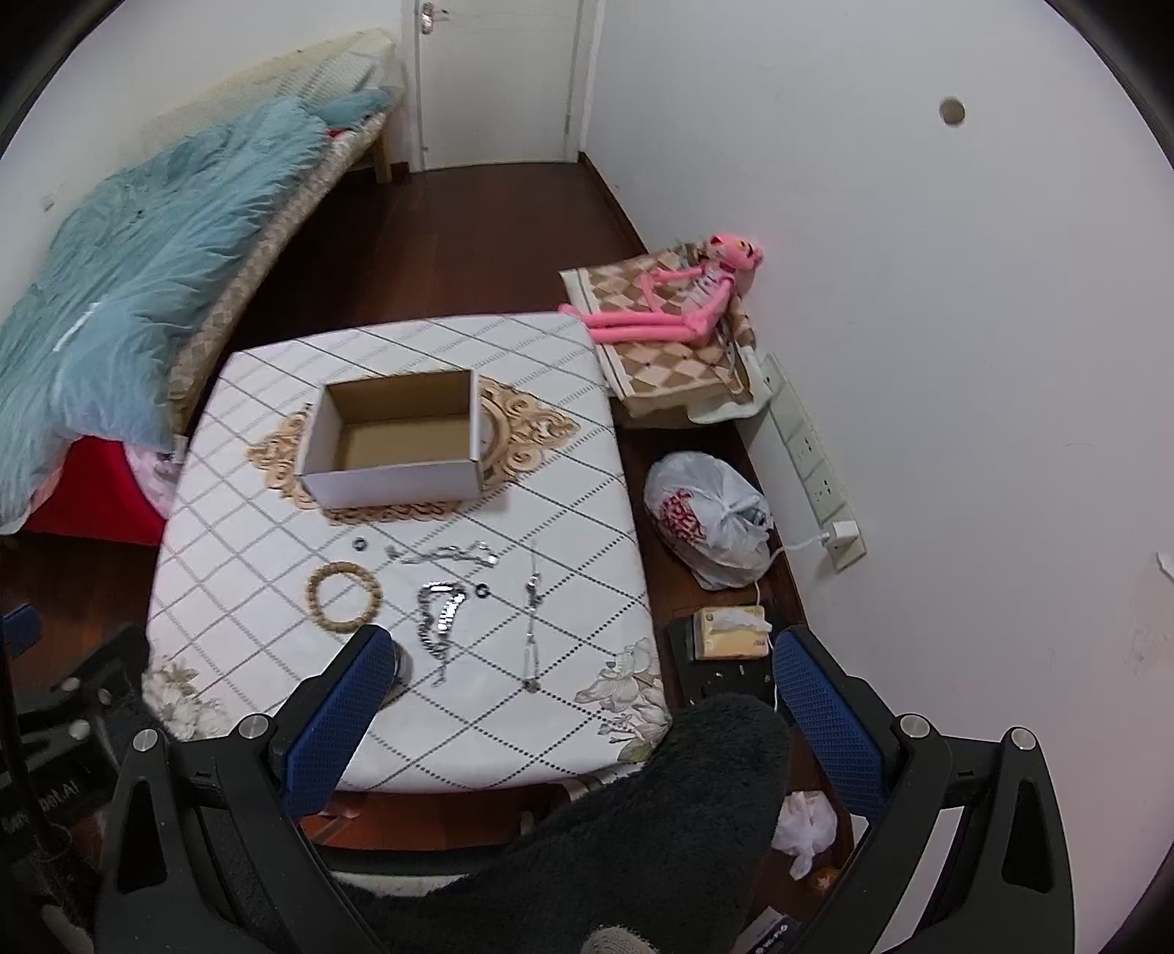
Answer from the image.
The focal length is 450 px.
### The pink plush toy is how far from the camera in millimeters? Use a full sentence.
The z-distance from the camera to the pink plush toy is 787 mm.

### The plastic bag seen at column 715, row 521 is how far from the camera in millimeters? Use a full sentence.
The z-distance from the camera to the plastic bag seen at column 715, row 521 is 776 mm.

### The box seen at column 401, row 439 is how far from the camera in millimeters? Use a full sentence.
The z-distance from the camera to the box seen at column 401, row 439 is 479 mm.

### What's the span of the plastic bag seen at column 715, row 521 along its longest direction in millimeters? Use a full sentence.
The span of the plastic bag seen at column 715, row 521 along its longest direction is 313 mm.

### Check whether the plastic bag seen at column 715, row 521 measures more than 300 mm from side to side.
no

